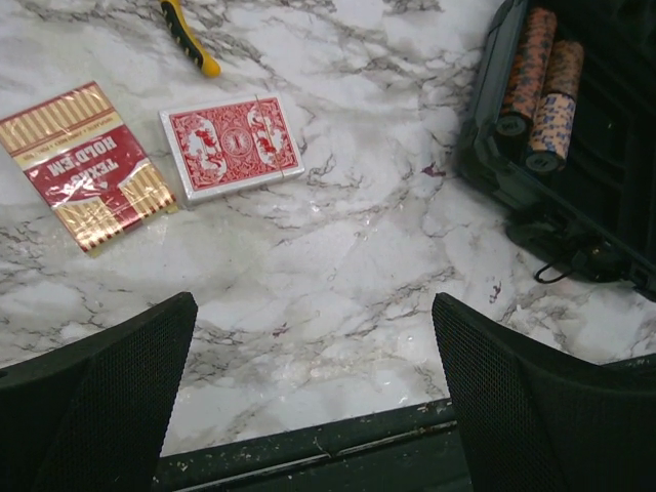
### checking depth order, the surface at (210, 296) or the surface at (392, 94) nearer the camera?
The surface at (210, 296) is closest.

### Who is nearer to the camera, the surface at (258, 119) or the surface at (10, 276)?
Pretty sure it's the surface at (10, 276).

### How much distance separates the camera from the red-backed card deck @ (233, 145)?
Maybe 28.8 cm.

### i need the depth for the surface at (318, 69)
I'd say 34.1 cm.

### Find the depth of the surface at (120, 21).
About 28.3 cm.

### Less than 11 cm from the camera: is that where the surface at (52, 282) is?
No

